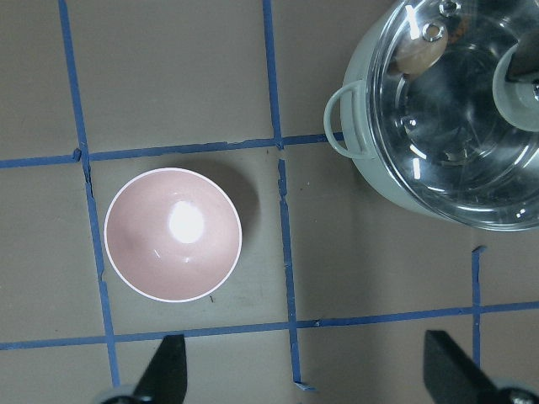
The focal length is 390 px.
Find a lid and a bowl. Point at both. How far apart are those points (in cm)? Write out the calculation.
Lid: pixel (453, 122), depth ≈ 43.1 cm
Bowl: pixel (173, 226), depth ≈ 48.0 cm
Difference across the image ≈ 34.3 cm
Depth difference = 48.0 − 43.1 = 4.9 cm
Straight-line distance = √(difference across the image² + depth difference²) = √(34.3² + 4.9²) = 34.6 cm
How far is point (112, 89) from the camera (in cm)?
46.7
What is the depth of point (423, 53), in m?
0.40
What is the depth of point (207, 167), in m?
0.48
